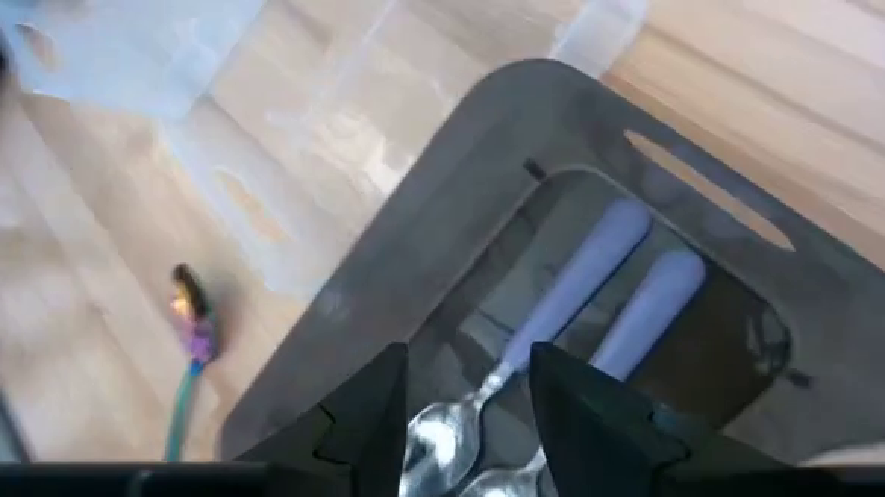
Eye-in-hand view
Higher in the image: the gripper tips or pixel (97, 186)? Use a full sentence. In the image, pixel (97, 186) appears higher than the gripper tips.
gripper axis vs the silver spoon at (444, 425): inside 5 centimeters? nope
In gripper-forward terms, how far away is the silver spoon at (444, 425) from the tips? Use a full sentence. Measured along the approach axis, the fingertips are short of the silver spoon at (444, 425) by 9.1 centimeters.
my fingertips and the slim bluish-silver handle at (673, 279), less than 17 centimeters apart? yep
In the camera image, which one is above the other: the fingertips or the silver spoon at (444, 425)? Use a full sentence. The fingertips appear above the silver spoon at (444, 425) in the camera image.
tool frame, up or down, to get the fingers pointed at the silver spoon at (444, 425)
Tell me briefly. Shift down.
